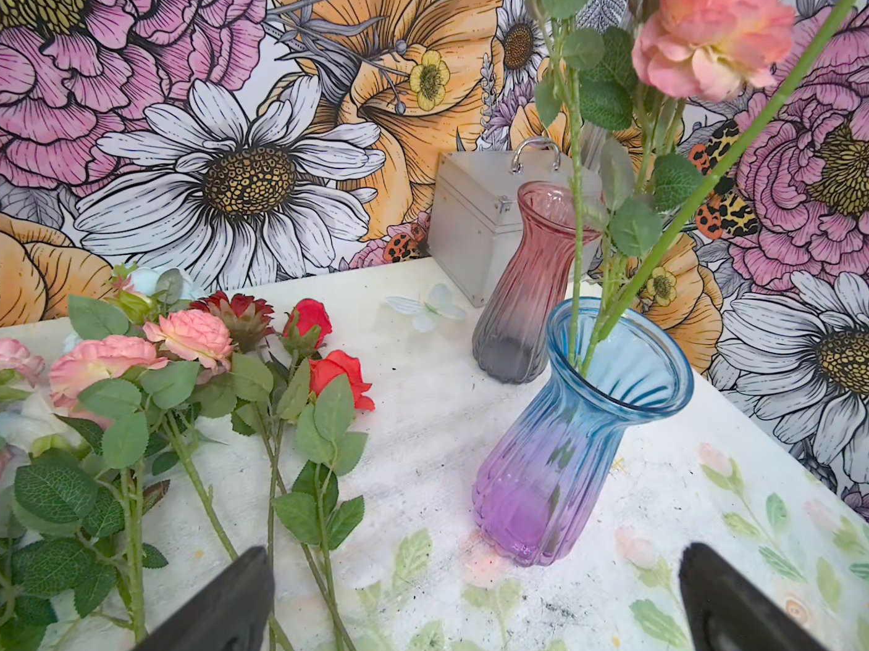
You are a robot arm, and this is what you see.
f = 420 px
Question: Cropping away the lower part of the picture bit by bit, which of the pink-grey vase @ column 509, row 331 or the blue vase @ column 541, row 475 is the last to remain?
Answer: The pink-grey vase.

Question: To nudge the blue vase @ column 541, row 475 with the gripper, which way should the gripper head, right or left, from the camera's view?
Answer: Right.

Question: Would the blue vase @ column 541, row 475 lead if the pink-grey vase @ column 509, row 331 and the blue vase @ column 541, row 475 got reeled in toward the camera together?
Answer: Yes.

